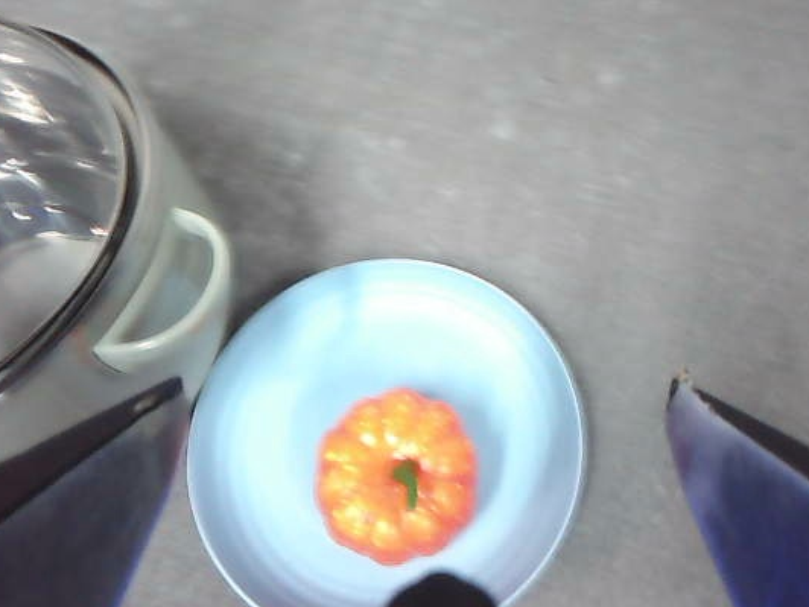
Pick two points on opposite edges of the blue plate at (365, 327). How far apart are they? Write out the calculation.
True span ≈ 20.1 cm
Edges: (188, 476), (579, 408)
Span in pixels = √((579 - 188)² + (476 - 408)²) = 397 px
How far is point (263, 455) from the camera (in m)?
0.369
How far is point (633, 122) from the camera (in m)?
0.471
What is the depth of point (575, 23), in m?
0.521
